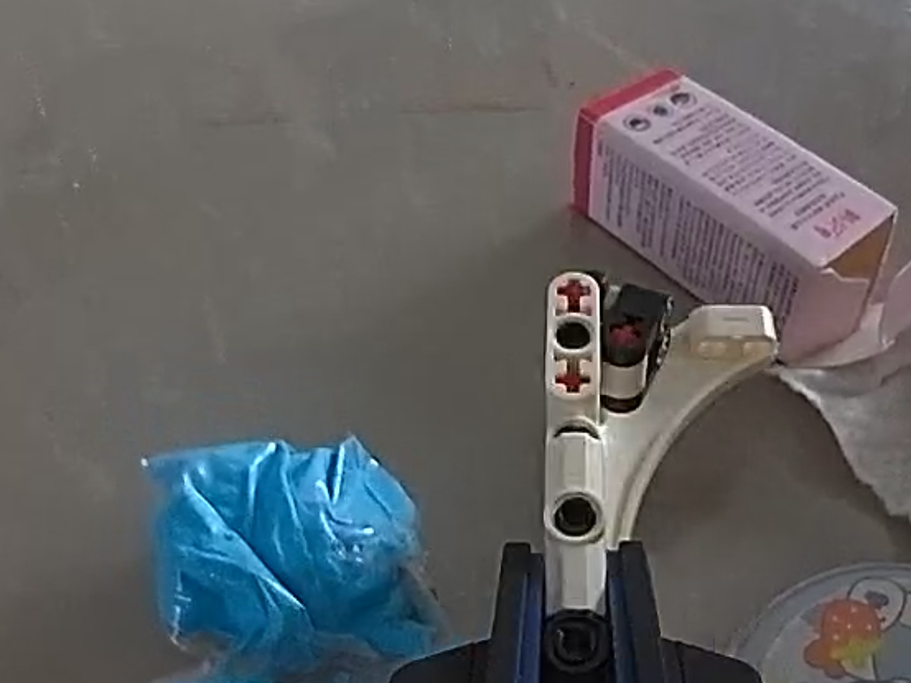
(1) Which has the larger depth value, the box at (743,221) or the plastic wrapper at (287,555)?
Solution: The box, it's more distant.
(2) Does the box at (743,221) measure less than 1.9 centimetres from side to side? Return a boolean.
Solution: False
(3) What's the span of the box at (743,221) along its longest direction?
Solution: It comes to about 8.2 centimetres.
